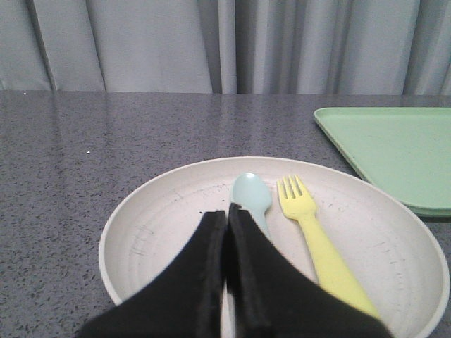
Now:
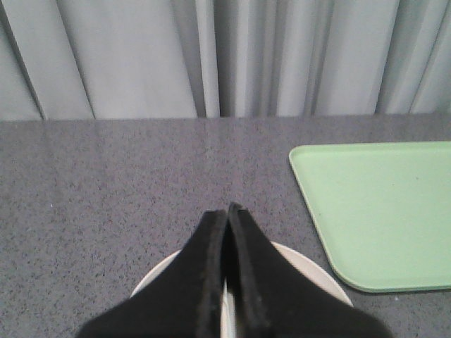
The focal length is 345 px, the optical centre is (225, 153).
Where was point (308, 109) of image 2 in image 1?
[330, 91]
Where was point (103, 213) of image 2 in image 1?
[107, 151]
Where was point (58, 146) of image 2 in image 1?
[65, 106]
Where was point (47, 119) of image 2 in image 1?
[57, 89]
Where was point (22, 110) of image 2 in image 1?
[32, 79]
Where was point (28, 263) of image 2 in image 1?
[15, 184]
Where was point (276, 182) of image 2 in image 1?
[300, 135]
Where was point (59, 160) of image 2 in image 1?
[64, 115]
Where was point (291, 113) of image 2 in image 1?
[312, 92]
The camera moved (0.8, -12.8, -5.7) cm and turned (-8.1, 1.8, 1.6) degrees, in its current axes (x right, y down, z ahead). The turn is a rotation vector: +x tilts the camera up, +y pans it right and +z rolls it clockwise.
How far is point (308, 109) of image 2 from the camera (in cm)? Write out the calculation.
Match in image 1: (330, 91)
Lens distortion: small
With the camera's turn undone = (330, 91) rotated by (8.1, -1.8, -1.6) degrees = (319, 37)
Parallax in y = 37 - 109 = -72 px
Pixels from centre = 37 - 153 = -116 px
Depth = (focal length * move down - pixels from centre * move ahead) / parallax = (345 * (-12.8) - (-116) * (-5.7)) / (-72) = (-4416 - 661.2) / (-72) = -5077.2 / (-72) = 70.5 cm
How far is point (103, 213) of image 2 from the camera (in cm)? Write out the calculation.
Match in image 1: (107, 151)
Lens distortion: small
With the camera's turn undone = (107, 151) rotated by (8.1, -1.8, -1.6) degrees = (93, 105)
Parallax in y = 105 - 213 = -108 px
Pixels from centre = 105 - 153 = -48 px
Depth = (focal length * move down - pixels from centre * move ahead) / parallax = (345 * (-12.8) - (-48) * (-5.7)) / (-108) = (-4416 - 273.6) / (-108) = -4689.6 / (-108) = 43.4 cm
